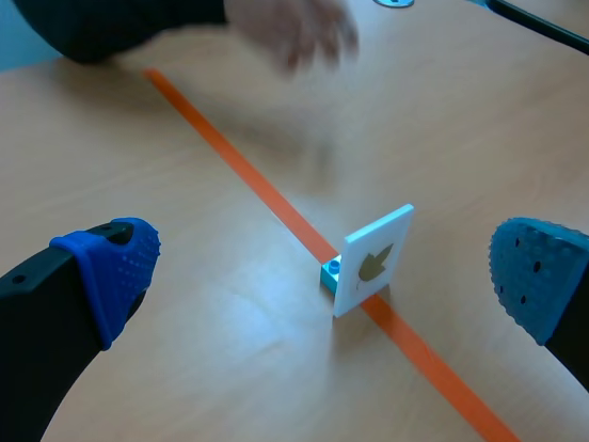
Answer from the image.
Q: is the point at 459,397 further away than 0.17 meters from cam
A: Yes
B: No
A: A: Yes
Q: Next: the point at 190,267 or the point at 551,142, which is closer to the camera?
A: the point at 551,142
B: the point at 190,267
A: B: the point at 190,267
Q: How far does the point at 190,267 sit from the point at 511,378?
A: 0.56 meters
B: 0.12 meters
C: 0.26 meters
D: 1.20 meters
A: C: 0.26 meters
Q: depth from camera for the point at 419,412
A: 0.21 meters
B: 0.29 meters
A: B: 0.29 meters
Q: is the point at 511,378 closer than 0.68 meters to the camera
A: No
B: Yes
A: B: Yes
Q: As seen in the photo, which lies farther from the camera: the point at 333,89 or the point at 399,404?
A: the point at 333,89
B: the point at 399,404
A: A: the point at 333,89
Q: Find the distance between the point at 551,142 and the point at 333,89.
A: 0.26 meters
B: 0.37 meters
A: A: 0.26 meters
